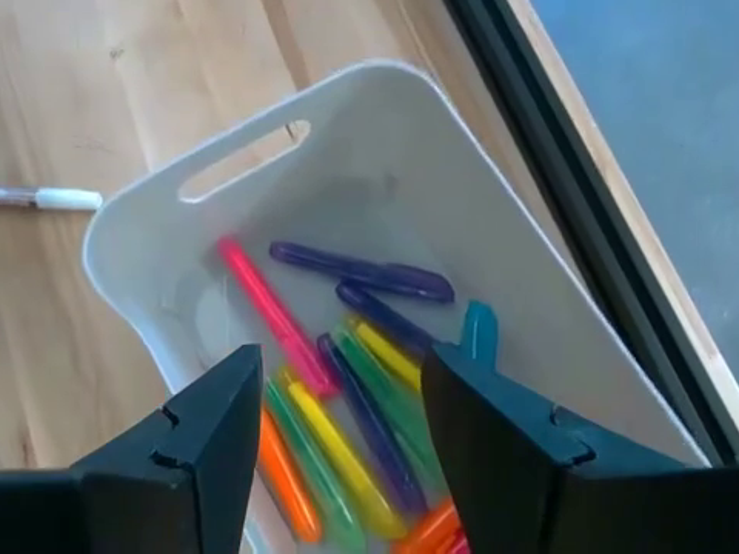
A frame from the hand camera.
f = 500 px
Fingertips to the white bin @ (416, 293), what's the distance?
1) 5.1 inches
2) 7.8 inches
1
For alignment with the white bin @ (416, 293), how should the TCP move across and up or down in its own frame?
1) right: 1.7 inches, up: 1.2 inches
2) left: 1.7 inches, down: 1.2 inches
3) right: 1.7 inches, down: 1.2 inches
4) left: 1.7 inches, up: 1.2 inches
3
